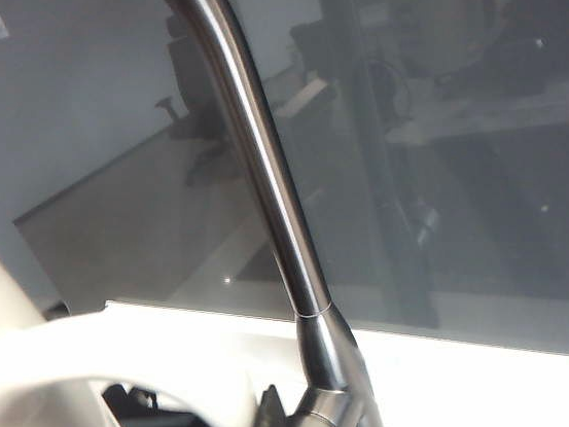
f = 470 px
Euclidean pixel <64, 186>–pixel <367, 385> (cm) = 33.4
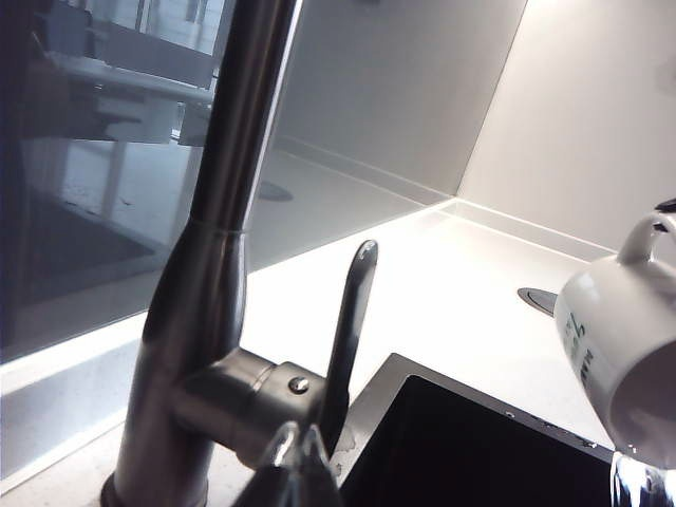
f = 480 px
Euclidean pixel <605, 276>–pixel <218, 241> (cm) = 22.2
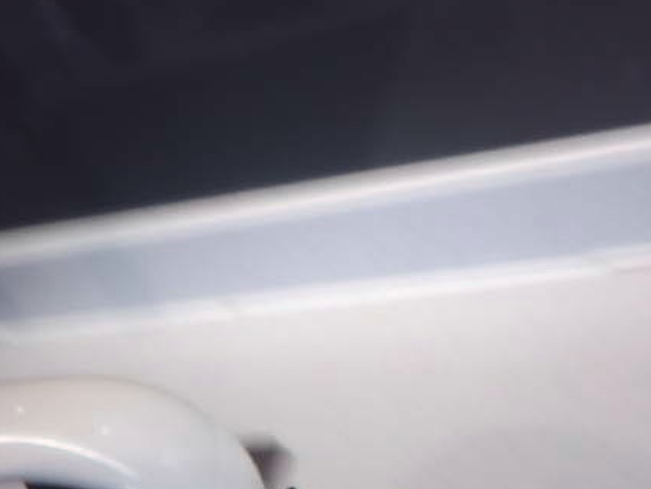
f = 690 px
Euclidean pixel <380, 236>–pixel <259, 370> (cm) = 9.0
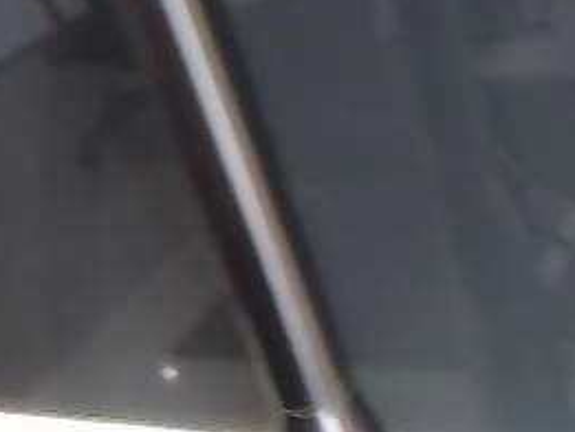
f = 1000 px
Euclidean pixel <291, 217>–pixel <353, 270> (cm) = 7.9
